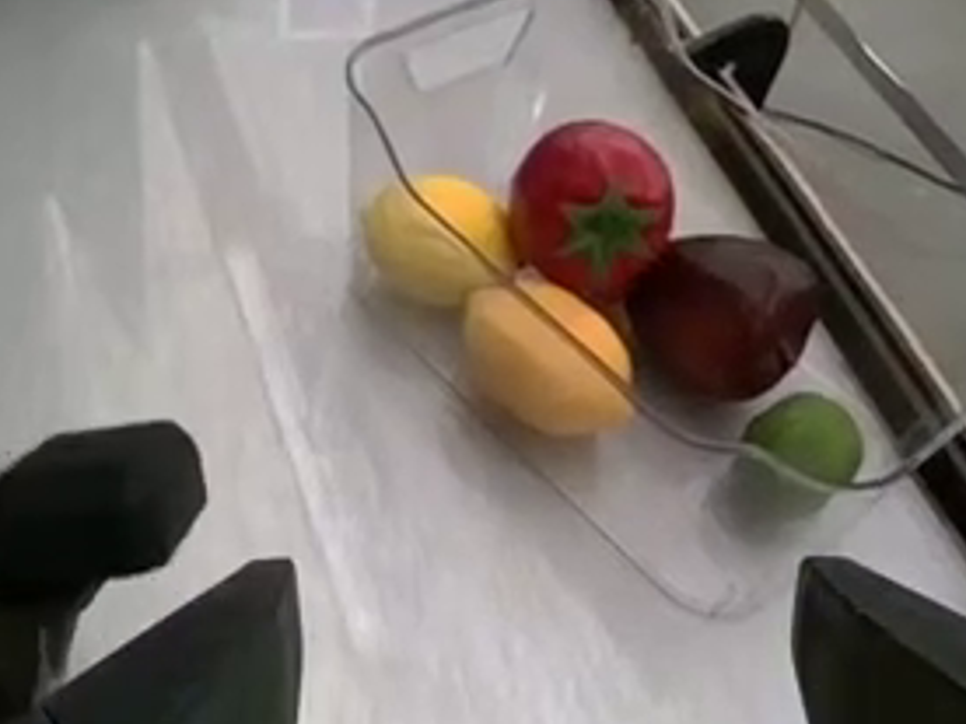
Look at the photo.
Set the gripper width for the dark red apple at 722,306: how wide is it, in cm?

Approximately 7.2 centimeters.

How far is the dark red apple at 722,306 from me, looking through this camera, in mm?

It's roughly 463 millimeters from the lens.

